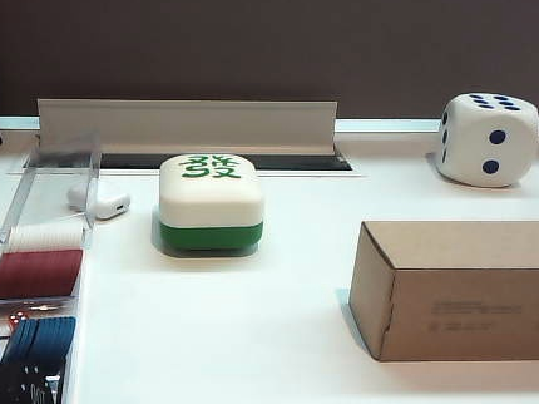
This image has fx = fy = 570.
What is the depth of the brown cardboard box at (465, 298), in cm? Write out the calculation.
Actual size: about 8.9 cm
Edges: (465, 221), (465, 359)
Apparent size = 359 - 221 = 138 px
Distance = focal length * actual size / apparent size = 570 * 8.9 / 138 = 36.8 cm
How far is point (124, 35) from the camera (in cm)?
69.1
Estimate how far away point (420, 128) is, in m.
0.760
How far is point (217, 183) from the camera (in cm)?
45.5
